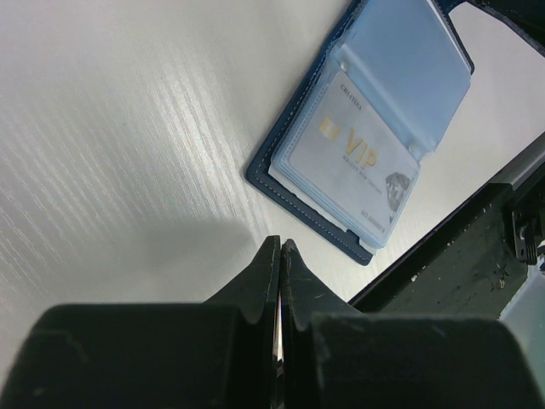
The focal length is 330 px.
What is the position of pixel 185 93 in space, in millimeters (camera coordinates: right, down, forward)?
(-37, -46, 135)

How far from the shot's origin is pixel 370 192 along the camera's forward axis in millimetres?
186

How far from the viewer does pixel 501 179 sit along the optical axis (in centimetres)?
29.8

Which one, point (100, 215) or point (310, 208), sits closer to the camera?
point (100, 215)

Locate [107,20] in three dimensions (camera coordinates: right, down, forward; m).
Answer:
(-0.060, -0.066, 0.117)

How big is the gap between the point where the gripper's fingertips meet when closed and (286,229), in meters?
0.03

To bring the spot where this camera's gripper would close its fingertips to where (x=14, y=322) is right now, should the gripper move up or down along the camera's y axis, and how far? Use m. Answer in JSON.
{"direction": "down", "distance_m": 0.022}

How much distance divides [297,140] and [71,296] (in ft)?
0.37

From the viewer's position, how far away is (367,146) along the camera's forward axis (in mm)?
180

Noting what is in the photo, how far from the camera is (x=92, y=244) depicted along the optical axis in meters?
0.12

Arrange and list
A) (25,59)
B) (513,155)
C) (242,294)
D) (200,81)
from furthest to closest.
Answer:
(513,155) → (200,81) → (25,59) → (242,294)

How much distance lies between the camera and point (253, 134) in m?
0.15

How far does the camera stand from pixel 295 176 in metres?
0.16

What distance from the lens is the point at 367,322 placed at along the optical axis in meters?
0.03

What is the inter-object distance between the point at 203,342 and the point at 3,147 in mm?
115

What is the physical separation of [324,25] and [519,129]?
0.24 m

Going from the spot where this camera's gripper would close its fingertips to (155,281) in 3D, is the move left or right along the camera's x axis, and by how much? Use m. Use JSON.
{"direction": "left", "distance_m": 0.052}

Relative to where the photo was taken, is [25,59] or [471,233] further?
[471,233]

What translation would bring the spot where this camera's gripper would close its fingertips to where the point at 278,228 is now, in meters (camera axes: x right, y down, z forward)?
(0.000, -0.007, 0.021)

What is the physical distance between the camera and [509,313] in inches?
13.12

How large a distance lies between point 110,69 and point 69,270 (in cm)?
7.5

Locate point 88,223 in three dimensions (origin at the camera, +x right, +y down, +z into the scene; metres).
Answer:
(-0.070, 0.007, 0.123)

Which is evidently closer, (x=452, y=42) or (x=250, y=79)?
(x=250, y=79)

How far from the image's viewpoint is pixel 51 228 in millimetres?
117

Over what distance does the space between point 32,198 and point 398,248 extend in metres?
0.20

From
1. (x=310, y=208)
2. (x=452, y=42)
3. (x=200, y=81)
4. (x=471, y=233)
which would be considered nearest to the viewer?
(x=200, y=81)

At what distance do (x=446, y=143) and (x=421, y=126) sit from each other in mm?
55
